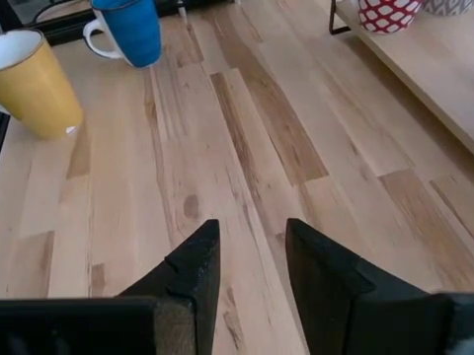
Operator: If you walked around to the far side and faced the camera, would the blue mug at <125, 20> be on your right or left relative to the yellow mug at <9, 74>?
Robot: left
Operator: If the items were listed from top to bottom as they appear in the image, would the blue mug at <125, 20> come after the yellow mug at <9, 74>?
Robot: no
Operator: Which of the two gets the smaller horizontal pixel coordinate, the yellow mug at <9, 74> or the blue mug at <125, 20>?
Robot: the yellow mug
